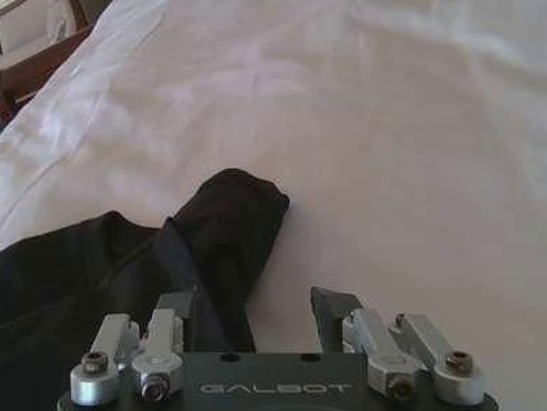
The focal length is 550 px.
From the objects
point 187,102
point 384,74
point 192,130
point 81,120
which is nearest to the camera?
point 384,74

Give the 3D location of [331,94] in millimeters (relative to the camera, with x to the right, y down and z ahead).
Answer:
(45, -87, 425)

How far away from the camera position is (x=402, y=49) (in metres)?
0.431

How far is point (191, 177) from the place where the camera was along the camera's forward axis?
411 millimetres

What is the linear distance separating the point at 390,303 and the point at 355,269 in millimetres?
30

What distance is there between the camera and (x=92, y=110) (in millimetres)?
642

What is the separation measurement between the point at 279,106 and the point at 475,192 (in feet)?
0.646

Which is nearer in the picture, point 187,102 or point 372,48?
point 372,48

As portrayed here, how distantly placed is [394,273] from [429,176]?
0.233ft

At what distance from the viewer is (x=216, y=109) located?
0.492 metres

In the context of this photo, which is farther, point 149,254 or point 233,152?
point 233,152

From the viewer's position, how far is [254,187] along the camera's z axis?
0.329m

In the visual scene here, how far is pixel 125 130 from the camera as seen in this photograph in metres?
0.545

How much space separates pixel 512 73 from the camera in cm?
35.4

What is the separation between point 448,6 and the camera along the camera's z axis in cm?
45.2

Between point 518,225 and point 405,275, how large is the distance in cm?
5.7

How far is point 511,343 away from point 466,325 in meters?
0.019

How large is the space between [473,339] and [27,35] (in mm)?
3753

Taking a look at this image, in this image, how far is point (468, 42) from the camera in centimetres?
40.2

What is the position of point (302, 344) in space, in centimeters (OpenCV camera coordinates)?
(1.3, 6.5, 26.2)

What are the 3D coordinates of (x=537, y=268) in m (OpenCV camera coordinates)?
(0.113, 0.027, 0.244)

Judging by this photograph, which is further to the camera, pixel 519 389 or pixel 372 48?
pixel 372 48

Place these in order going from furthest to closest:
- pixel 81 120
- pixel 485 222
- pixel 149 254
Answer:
pixel 81 120 → pixel 149 254 → pixel 485 222
